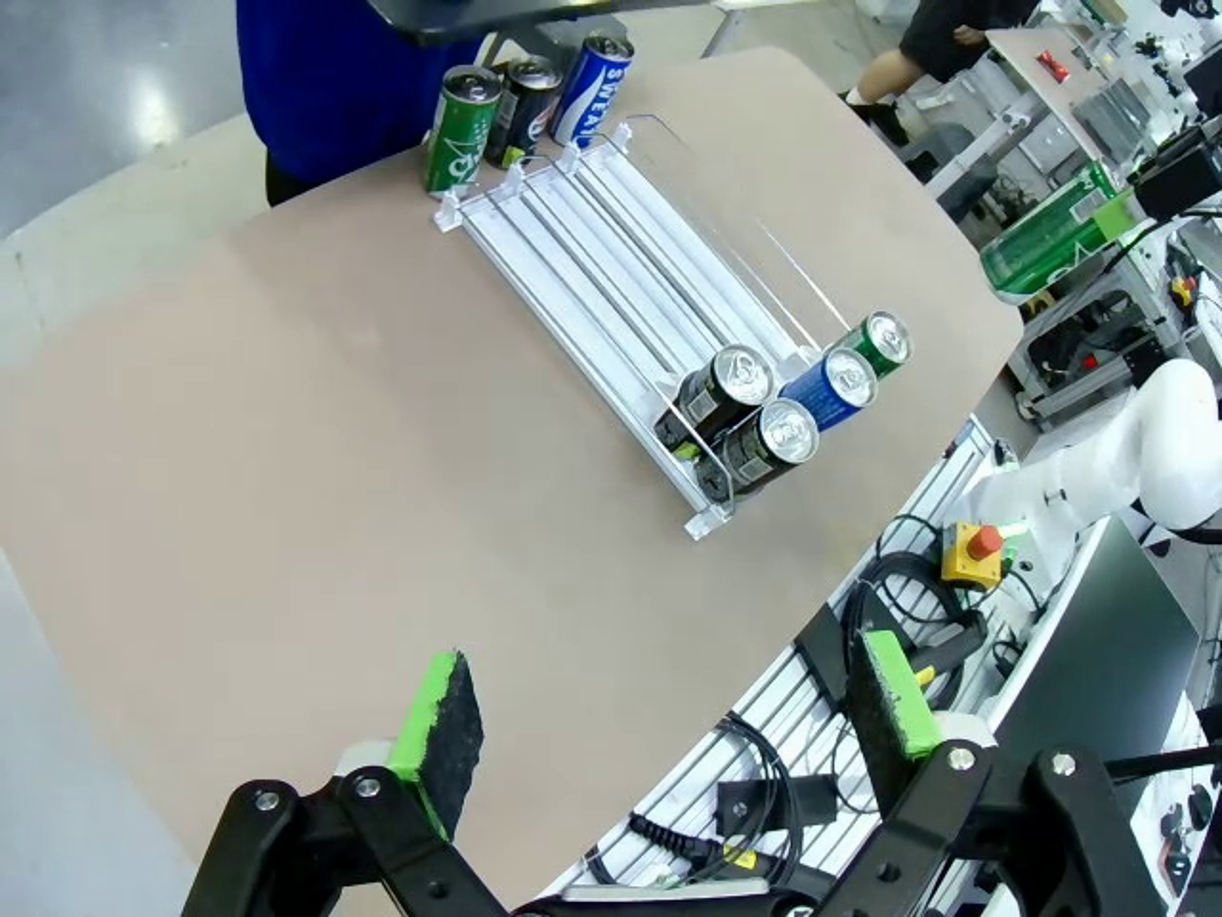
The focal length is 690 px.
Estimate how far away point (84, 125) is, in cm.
134.6
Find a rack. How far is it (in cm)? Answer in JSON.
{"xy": [631, 268], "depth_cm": 65.5}
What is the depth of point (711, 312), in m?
0.672
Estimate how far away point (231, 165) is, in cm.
146.7
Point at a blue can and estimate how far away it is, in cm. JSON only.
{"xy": [837, 386], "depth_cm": 51.6}
